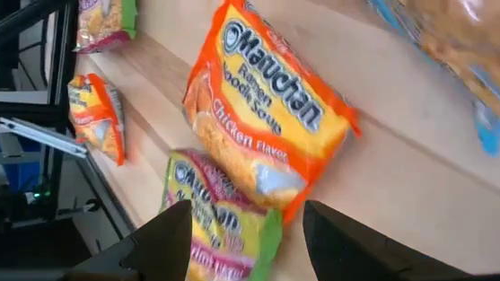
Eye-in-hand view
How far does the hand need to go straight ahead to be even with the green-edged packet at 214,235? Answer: about 9.3 cm
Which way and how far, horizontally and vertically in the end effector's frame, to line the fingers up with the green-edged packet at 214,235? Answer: left 1.7 cm, down 7.3 cm
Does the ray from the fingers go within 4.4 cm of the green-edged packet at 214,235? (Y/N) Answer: N
